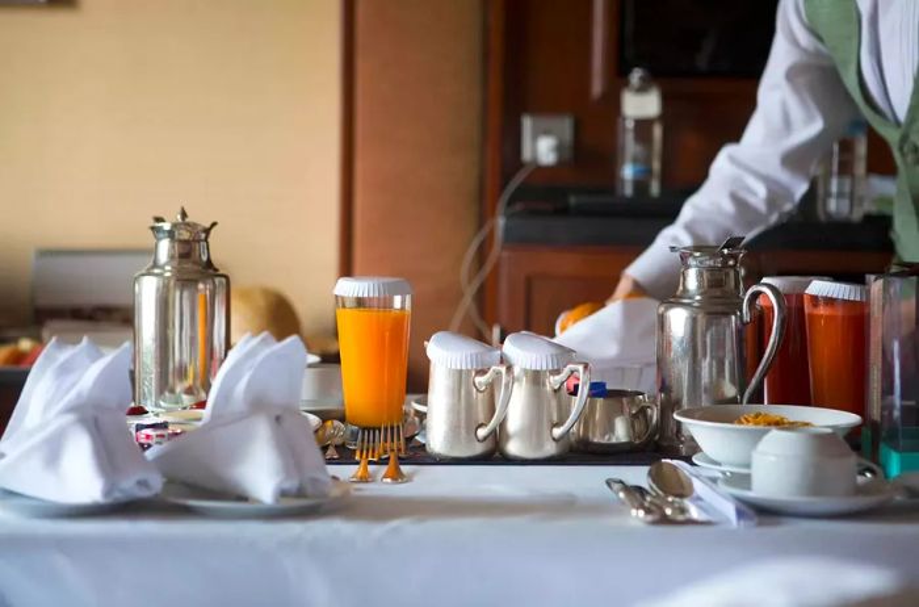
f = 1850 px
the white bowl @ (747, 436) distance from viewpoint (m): 1.69
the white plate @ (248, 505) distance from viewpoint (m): 1.56
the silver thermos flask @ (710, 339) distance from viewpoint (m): 1.86
